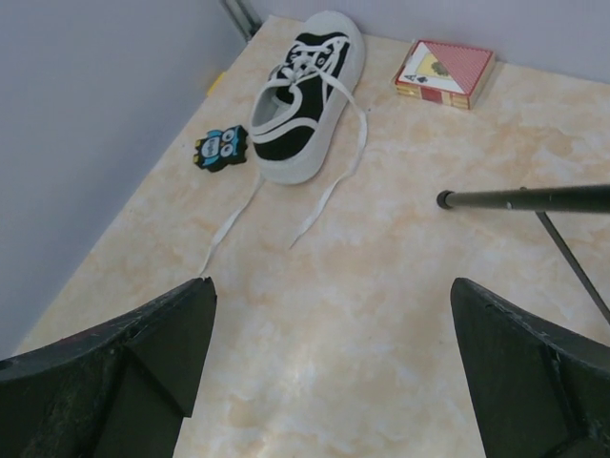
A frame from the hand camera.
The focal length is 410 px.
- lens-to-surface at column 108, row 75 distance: 22.4 inches.
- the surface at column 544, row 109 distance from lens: 15.6 inches.
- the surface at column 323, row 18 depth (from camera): 20.8 inches.
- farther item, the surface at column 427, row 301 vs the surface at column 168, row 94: The surface at column 168, row 94.
